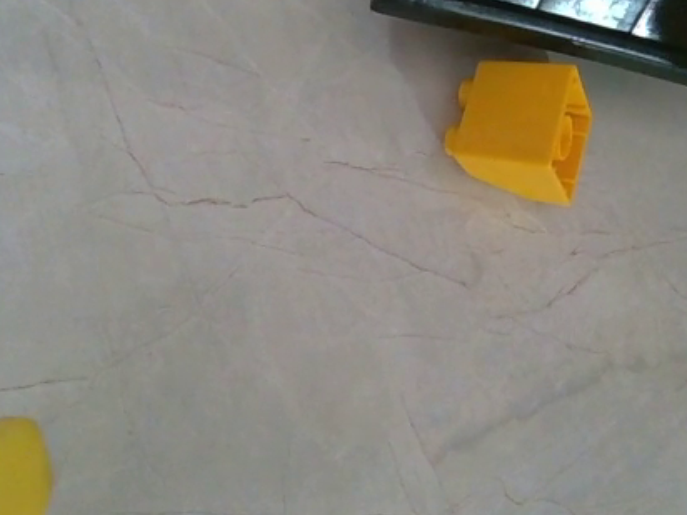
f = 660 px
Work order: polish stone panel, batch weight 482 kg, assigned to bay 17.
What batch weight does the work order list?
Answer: The work order lists a batch weight of 482 kg.
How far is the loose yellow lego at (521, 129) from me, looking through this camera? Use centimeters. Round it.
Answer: The loose yellow lego at (521, 129) sits about 18 cm away.
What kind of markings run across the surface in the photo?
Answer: Thin brownish, crack-like veins
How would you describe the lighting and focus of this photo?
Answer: The lighting is dim and fairly even, and the image is a little soft.
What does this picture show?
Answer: A yellow toy building block lies on a pale, marble-like surface, with part of a glossy black object at the top right and part of a rounded yellow object at the lower left.
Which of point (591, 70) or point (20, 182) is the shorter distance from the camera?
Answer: Point (20, 182), I think.
